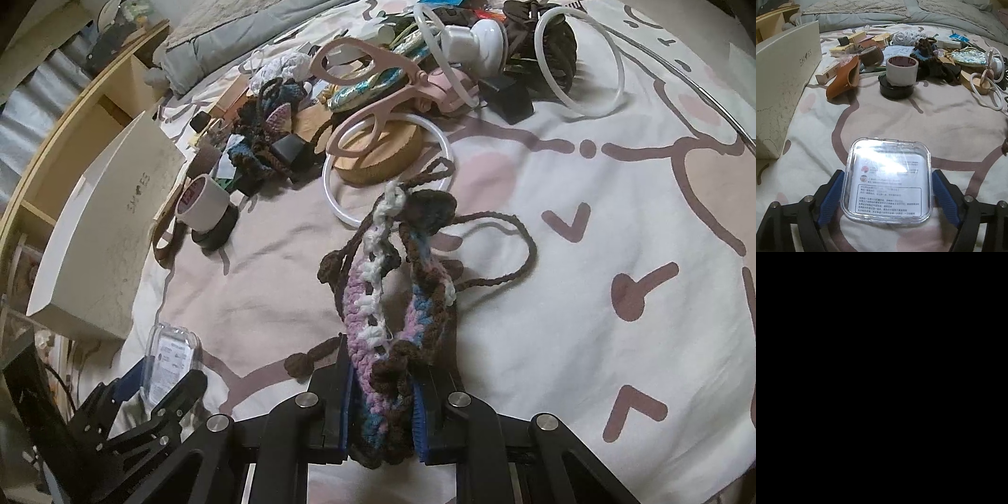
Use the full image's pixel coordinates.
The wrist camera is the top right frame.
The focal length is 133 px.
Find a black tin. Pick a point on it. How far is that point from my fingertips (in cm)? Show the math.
Where the fingertips would meet: at (887, 171), depth ≈ 13.1 cm
Black tin: at (896, 90), depth ≈ 15.8 cm
Forward = object depth − fingertip depth = 15.8 − 13.1 = 2.7 cm
Right of the fingertips ≈ 1.2 cm
Down from the fingertips ≈ -9.2 cm
Total distance = √(forward² + right² + down²) = √(2.7² + 1.2² + (-9.2)²) = 9.7 cm
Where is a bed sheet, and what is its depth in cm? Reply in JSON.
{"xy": [942, 127], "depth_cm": 14.2}
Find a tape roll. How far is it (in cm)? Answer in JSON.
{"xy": [902, 70], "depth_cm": 14.3}
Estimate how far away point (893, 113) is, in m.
0.153
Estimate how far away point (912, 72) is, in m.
0.146
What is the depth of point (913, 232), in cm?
8.5
